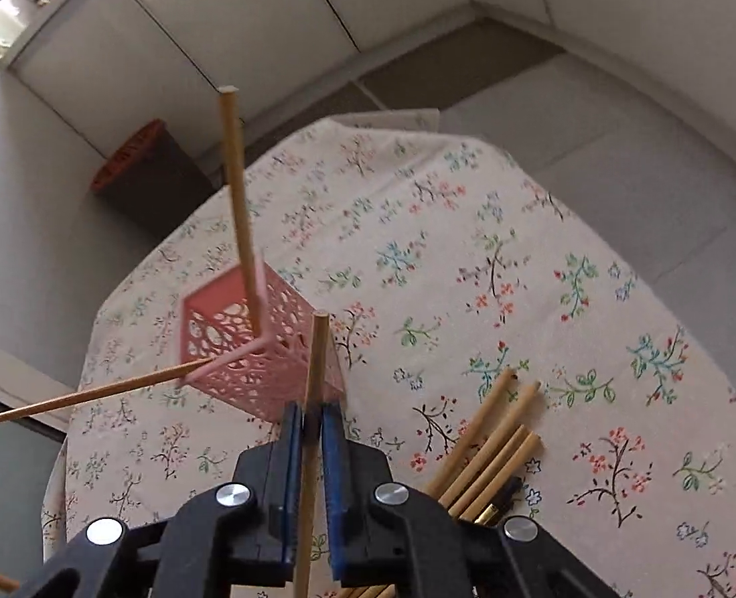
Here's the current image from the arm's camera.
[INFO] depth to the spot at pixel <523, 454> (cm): 21.7
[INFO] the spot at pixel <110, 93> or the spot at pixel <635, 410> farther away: spot at pixel <110, 93>
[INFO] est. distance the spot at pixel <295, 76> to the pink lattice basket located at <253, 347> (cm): 109.0
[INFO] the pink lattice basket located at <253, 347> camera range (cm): 21.9
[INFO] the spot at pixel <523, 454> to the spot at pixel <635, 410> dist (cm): 7.6
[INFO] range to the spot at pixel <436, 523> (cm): 7.1
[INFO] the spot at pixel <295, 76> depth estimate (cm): 106.4
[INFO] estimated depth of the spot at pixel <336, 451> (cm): 9.4
